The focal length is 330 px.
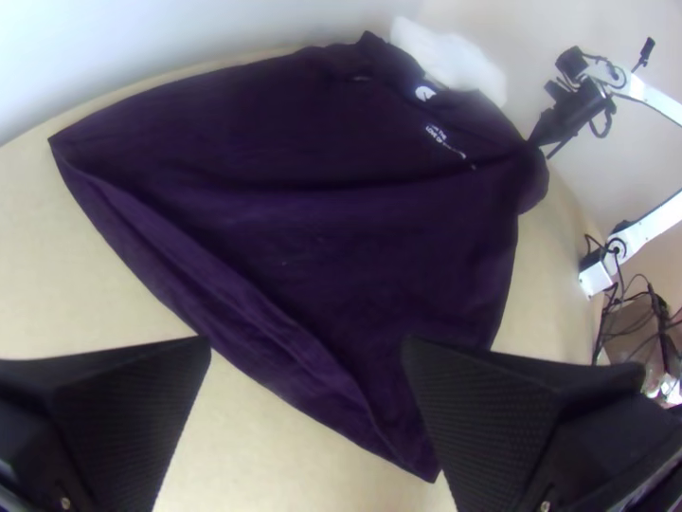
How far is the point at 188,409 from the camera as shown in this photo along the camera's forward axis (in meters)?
0.09

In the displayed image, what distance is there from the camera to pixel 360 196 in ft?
1.18

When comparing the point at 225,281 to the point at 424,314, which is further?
the point at 424,314

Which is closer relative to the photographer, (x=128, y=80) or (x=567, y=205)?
(x=128, y=80)

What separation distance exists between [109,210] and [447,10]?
991 mm

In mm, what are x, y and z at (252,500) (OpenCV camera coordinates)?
(-62, 186, 191)

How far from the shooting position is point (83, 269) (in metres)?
0.22

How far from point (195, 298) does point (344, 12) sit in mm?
860

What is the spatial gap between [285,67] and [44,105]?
0.45 meters

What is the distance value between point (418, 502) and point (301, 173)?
1.167 ft

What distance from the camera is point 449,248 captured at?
0.37 metres

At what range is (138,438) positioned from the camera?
2.26 inches

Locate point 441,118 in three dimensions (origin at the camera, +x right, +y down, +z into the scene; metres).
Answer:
(0.174, -0.229, 0.500)

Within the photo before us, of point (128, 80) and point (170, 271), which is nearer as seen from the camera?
point (170, 271)

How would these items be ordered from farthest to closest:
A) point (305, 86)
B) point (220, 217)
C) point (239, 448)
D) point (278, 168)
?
point (305, 86) → point (278, 168) → point (220, 217) → point (239, 448)

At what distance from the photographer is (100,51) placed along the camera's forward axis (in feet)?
1.23

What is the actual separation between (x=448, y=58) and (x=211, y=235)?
0.61m

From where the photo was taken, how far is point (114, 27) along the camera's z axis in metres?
0.36

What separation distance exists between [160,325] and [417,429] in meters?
0.24

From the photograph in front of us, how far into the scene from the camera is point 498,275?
38.8cm

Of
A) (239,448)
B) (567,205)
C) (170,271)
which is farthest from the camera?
(567,205)

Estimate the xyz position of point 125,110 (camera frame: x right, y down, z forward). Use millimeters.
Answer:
(-254, -180, 303)

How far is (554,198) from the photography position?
0.61 m
